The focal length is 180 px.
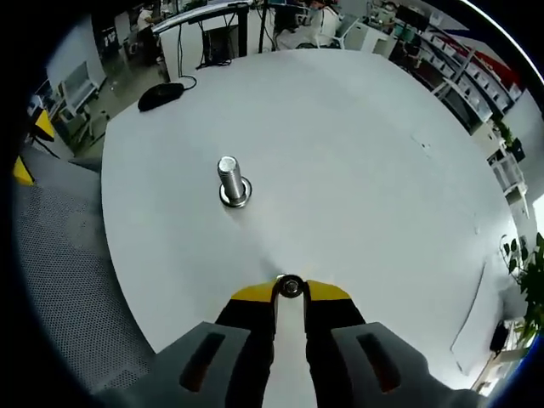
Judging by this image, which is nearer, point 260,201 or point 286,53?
point 260,201

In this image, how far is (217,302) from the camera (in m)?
0.152

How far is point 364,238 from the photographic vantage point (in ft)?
0.634

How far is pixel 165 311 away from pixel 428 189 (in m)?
0.432

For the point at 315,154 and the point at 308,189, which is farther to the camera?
the point at 315,154

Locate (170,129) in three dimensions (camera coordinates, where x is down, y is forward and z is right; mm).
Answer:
(-119, 236, -183)

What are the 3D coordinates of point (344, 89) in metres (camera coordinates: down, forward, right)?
(-0.253, 0.326, 0.144)

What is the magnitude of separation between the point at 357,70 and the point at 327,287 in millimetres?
577

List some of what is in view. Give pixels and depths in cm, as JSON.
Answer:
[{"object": "stud", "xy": [231, 178], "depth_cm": 15.0}, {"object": "white table", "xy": [357, 161], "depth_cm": 23.9}, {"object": "washer", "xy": [291, 286], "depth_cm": 11.6}]

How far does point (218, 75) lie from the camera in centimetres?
31.1

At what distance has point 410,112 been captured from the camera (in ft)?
1.120

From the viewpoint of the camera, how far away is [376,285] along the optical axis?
0.560 feet

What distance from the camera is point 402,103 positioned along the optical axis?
35.5 centimetres

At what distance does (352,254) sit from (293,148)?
0.513ft

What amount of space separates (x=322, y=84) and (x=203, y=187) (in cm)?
32.6

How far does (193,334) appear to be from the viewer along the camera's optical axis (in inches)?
1.95

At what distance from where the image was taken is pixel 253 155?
225 millimetres

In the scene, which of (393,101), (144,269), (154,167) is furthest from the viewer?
(393,101)
